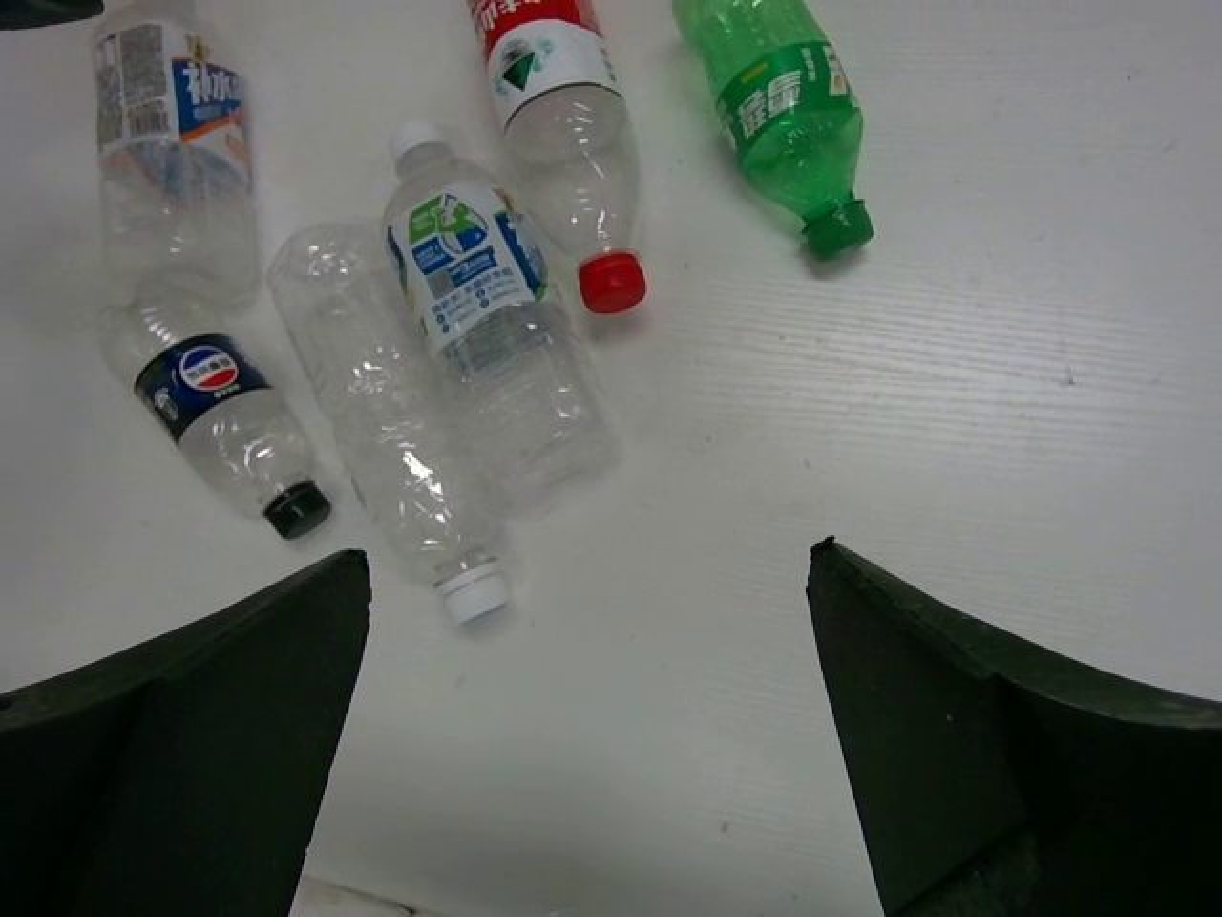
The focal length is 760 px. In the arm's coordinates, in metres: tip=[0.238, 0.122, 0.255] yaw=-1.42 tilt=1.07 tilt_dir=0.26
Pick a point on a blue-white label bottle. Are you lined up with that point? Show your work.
Blue-white label bottle: at (478, 287)
Going straight down, the gripper lands at: (696, 586)
Gap right in the image: about -0.088 m
Gap up in the image: about 0.134 m
Image right, in the arm's axes = (cos(yaw), sin(yaw)) = (cos(-1.42), sin(-1.42)) = (0.150, -0.989)
Image up, in the arm's axes = (-sin(yaw), cos(yaw)) = (0.989, 0.150)
Move = gap right * image right + gap up * image up = -0.088 * (0.150, -0.989) + 0.134 * (0.989, 0.150) = (0.119, 0.107) m
Goal = tip + move = (0.238, 0.122) + (0.119, 0.107) = (0.357, 0.229) m
Length of the move = sqrt(0.119^2 + 0.107^2) = 0.160 m
Lined up (within 0.02 m)? 0.160 >= 0.02, so no
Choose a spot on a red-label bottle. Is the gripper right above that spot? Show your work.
Red-label bottle: at (554, 96)
Going straight down, the gripper lands at: (696, 586)
Gap right in the image: about -0.053 m
Gap up in the image: about 0.228 m
Image right, in the arm's axes = (cos(yaw), sin(yaw)) = (cos(-1.42), sin(-1.42)) = (0.150, -0.989)
Image up, in the arm's axes = (-sin(yaw), cos(yaw)) = (0.989, 0.150)
Move = gap right * image right + gap up * image up = -0.053 * (0.150, -0.989) + 0.228 * (0.989, 0.150) = (0.218, 0.087) m
Goal = tip + move = (0.238, 0.122) + (0.218, 0.087) = (0.456, 0.209) m
Length of the move = sqrt(0.218^2 + 0.087^2) = 0.235 m
Lined up (within 0.02 m)? 0.235 >= 0.02, so no
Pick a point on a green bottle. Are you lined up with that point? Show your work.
Green bottle: at (783, 106)
Going straight down, the gripper lands at: (696, 586)
Gap right in the image: about 0.051 m
Gap up in the image: about 0.211 m
Image right, in the arm's axes = (cos(yaw), sin(yaw)) = (cos(-1.42), sin(-1.42)) = (0.150, -0.989)
Image up, in the arm's axes = (-sin(yaw), cos(yaw)) = (0.989, 0.150)
Move = gap right * image right + gap up * image up = 0.051 * (0.150, -0.989) + 0.211 * (0.989, 0.150) = (0.216, -0.019) m
Goal = tip + move = (0.238, 0.122) + (0.216, -0.019) = (0.454, 0.103) m
Length of the move = sqrt(0.216^2 + (-0.019)^2) = 0.217 m
Lined up (within 0.02 m)? 0.217 >= 0.02, so no
